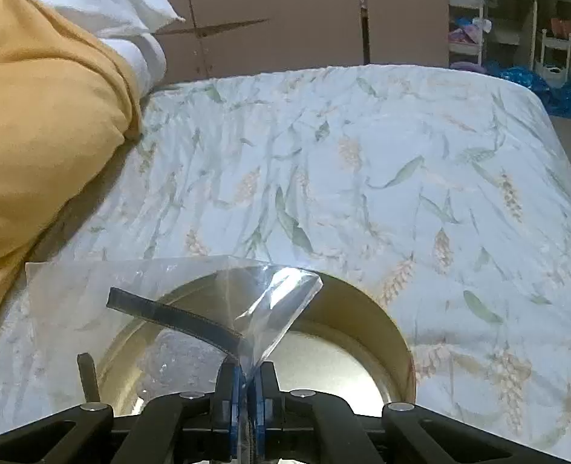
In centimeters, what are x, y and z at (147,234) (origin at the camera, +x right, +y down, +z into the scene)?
(-16.4, 0.0, 50.5)

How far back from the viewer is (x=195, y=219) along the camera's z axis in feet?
1.682

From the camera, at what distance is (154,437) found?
0.074m

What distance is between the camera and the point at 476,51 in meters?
1.366

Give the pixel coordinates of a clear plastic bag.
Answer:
(192, 301)

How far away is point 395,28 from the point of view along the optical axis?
1.303 m

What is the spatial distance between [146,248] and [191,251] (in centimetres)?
5.8

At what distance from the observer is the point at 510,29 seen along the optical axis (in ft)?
4.798

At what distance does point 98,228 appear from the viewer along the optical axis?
0.519 metres

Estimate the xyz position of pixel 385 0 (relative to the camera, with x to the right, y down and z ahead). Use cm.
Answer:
(33.0, -76.1, 124.9)

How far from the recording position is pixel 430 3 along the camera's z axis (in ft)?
4.129

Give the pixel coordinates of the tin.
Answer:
[343, 362]

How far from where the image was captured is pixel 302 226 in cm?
48.2
